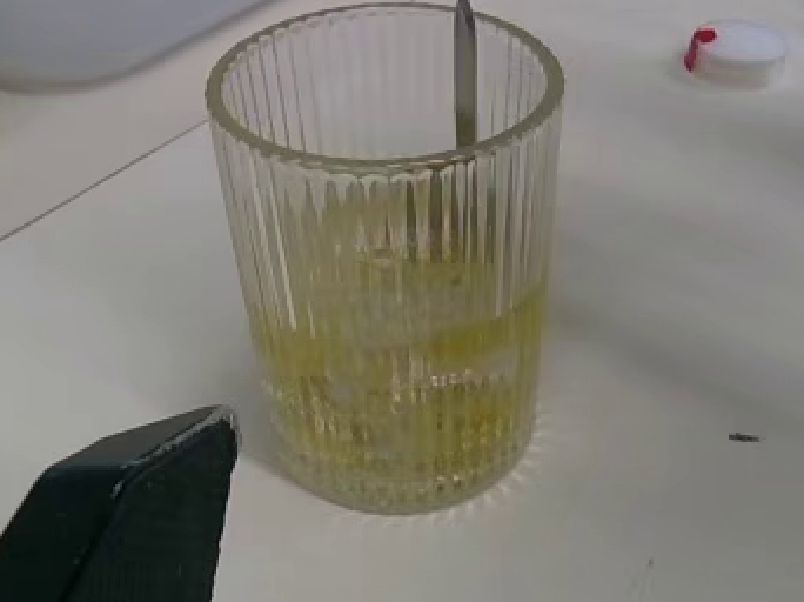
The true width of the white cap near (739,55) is 4.0 centimeters.
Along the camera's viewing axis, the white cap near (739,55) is 36.9 centimeters out.
